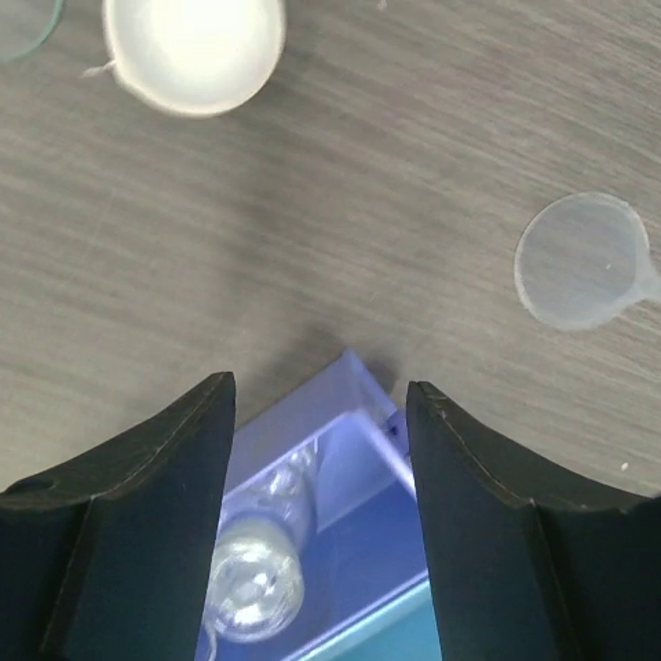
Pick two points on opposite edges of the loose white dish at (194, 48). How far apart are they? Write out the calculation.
Physical size ≈ 6.3 cm
Edge pixels: (109, 59), (278, 59)
Size in pixels = 278 - 109 = 169 px
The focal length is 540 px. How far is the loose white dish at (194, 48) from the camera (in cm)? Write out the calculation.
Distance from the camera = focal length * physical size / size in pixels = 540 * 6.3 / 169 = 20.1 cm
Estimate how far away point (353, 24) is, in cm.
21.8
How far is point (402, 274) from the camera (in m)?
0.248
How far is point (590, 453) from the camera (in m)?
0.277
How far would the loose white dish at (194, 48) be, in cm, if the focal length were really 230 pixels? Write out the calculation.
Distance from the camera = focal length * physical size / size in pixels = 230 * 6.3 / 169 = 8.6 cm
